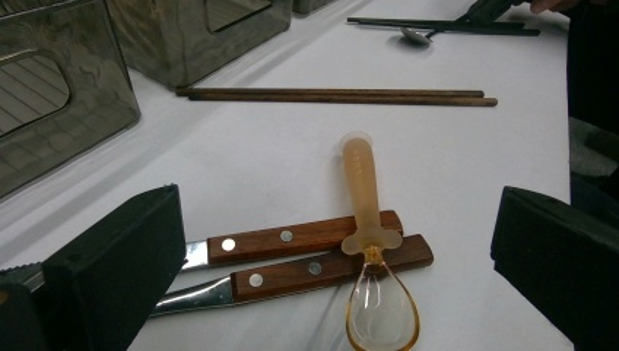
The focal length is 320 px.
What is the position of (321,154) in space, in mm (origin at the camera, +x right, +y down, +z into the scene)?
(8, -14, 207)

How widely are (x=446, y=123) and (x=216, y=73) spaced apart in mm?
183

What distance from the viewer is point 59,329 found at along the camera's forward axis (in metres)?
0.052

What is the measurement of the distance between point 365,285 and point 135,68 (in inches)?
8.69

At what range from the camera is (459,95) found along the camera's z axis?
0.875 ft

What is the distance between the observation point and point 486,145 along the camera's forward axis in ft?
0.775

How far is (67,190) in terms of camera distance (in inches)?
6.45

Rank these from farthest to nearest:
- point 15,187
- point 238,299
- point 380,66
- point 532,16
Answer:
point 532,16 → point 380,66 → point 15,187 → point 238,299

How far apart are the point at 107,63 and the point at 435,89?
244mm

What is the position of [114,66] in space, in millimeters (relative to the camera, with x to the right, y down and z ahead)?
(-106, -59, 171)

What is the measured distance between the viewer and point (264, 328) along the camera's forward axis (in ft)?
0.439

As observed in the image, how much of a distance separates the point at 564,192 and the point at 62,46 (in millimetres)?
304

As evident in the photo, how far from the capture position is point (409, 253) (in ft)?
0.510

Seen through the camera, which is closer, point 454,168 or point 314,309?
point 314,309

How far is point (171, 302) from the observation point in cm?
13.1

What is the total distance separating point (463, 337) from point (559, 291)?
89 mm

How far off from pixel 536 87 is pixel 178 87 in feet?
1.065

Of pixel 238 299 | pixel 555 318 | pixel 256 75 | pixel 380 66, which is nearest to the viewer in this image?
pixel 555 318

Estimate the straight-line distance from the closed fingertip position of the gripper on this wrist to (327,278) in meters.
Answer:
0.048

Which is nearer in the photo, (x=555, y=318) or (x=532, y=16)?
(x=555, y=318)

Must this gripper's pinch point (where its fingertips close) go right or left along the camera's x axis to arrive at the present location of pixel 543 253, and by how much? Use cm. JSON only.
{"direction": "right", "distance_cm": 4.4}

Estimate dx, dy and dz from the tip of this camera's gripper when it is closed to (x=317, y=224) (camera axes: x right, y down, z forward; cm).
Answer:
(-0.6, 1.7, 4.6)

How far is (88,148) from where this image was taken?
180mm

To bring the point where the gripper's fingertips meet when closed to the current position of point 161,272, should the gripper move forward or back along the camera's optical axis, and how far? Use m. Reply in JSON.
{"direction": "back", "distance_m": 0.040}

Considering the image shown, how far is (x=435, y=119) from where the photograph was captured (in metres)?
0.249

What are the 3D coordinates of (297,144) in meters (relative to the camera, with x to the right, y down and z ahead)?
(-0.008, -0.021, 0.209)

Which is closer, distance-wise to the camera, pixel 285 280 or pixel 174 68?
pixel 285 280
